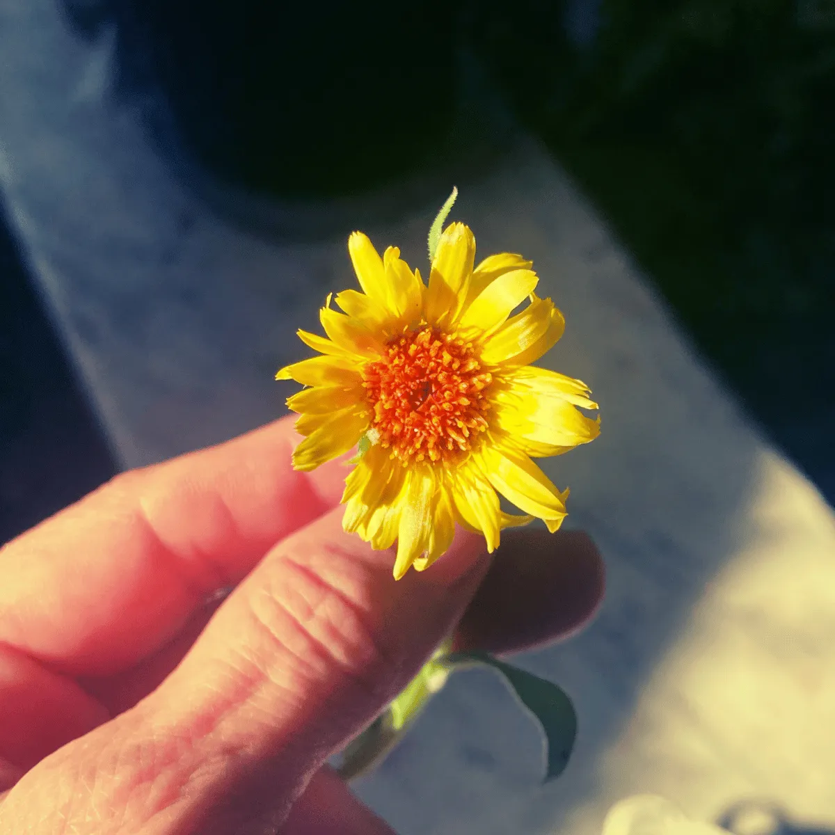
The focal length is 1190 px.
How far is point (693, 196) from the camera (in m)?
0.227
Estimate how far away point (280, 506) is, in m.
0.193
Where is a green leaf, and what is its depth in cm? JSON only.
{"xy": [536, 704], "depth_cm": 17.4}
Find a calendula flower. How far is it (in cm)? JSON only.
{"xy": [439, 398], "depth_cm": 15.1}
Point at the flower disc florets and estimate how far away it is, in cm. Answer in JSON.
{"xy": [427, 396], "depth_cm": 15.2}
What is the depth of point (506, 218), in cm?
23.3
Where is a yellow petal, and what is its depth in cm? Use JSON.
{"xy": [543, 419], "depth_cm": 14.9}
